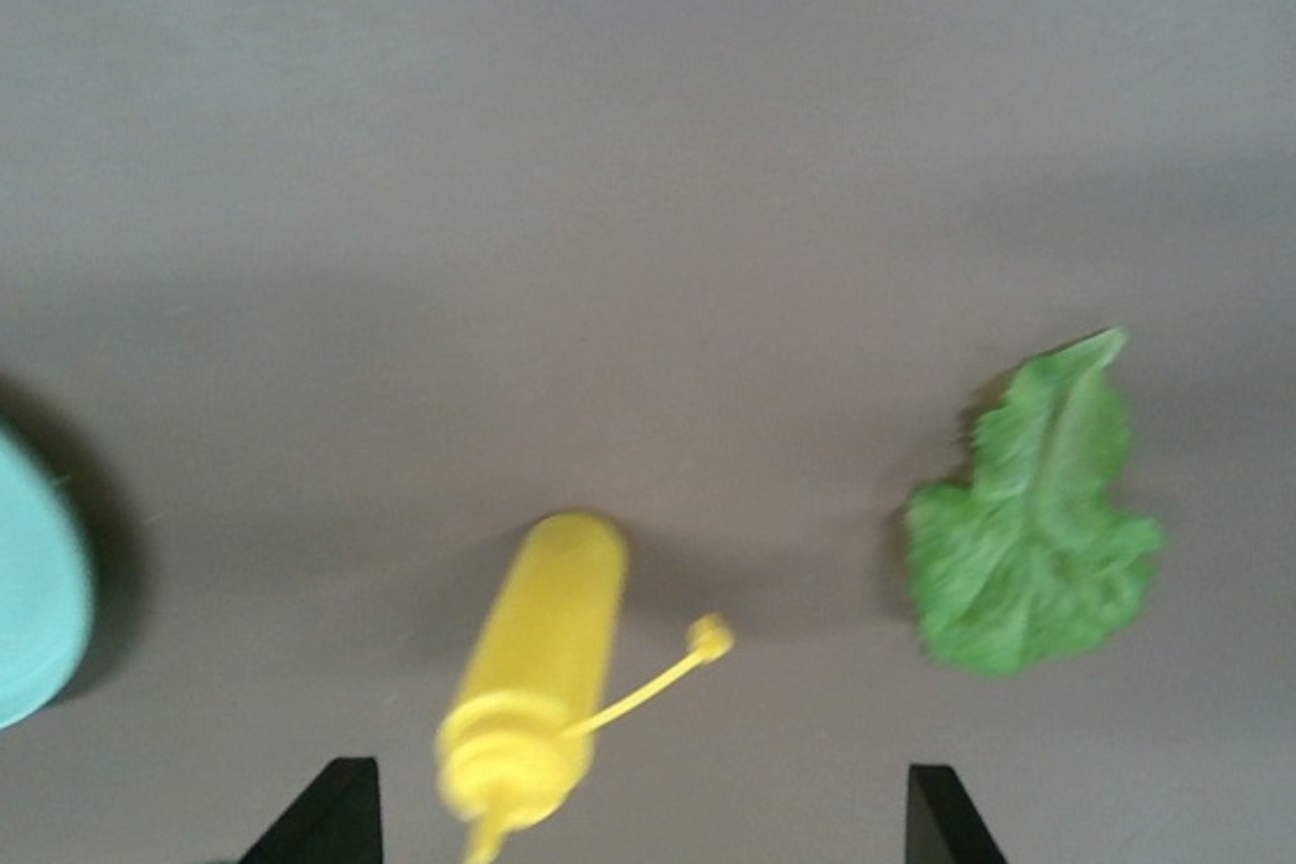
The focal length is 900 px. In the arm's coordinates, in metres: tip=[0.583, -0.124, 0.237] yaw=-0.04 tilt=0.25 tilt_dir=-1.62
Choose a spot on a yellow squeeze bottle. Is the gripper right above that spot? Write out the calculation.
Yellow squeeze bottle: at (515, 733)
Going straight down, the gripper lands at: (680, 398)
Error right in the image ≈ -0.049 m
Error up in the image ≈ -0.064 m
Image right, in the arm's axes = (cos(yaw), sin(yaw)) = (cos(-0.04), sin(-0.04)) = (0.999, -0.040)
Image up, in the arm's axes = (-sin(yaw), cos(yaw)) = (0.040, 0.999)
Move = error right · image right + error up · image up = -0.049 · (0.999, -0.040) + (-0.064) · (0.040, 0.999) = (-0.052, -0.062) m
Goal = tip + move = (0.583, -0.124) + (-0.052, -0.062) = (0.531, -0.186) m
Length of the move = √((-0.052)² + (-0.062)²) = 0.081 m
Lined up (within 0.02 m)? 0.081 ≥ 0.02, so no
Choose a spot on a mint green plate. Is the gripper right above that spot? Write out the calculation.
Mint green plate: at (26, 564)
Going straight down, the gripper lands at: (680, 398)
Error right in the image ≈ -0.303 m
Error up in the image ≈ -0.074 m
Image right, in the arm's axes = (cos(yaw), sin(yaw)) = (cos(-0.04), sin(-0.04)) = (0.999, -0.040)
Image up, in the arm's axes = (-sin(yaw), cos(yaw)) = (0.040, 0.999)
Move = error right · image right + error up · image up = -0.303 · (0.999, -0.040) + (-0.074) · (0.040, 0.999) = (-0.306, -0.062) m
Goal = tip + move = (0.583, -0.124) + (-0.306, -0.062) = (0.277, -0.186) m
Length of the move = √((-0.306)² + (-0.062)²) = 0.312 m
Lined up (within 0.02 m)? 0.312 ≥ 0.02, so no
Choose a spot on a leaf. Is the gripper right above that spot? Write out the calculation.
Leaf: at (1025, 564)
Going straight down, the gripper lands at: (680, 398)
Error right in the image ≈ 0.156 m
Error up in the image ≈ -0.079 m
Image right, in the arm's axes = (cos(yaw), sin(yaw)) = (cos(-0.04), sin(-0.04)) = (0.999, -0.040)
Image up, in the arm's axes = (-sin(yaw), cos(yaw)) = (0.040, 0.999)
Move = error right · image right + error up · image up = 0.156 · (0.999, -0.040) + (-0.079) · (0.040, 0.999) = (0.153, -0.085) m
Goal = tip + move = (0.583, -0.124) + (0.153, -0.085) = (0.736, -0.209) m
Length of the move = √(0.153² + (-0.085)²) = 0.175 m
Lined up (within 0.02 m)? 0.175 ≥ 0.02, so no
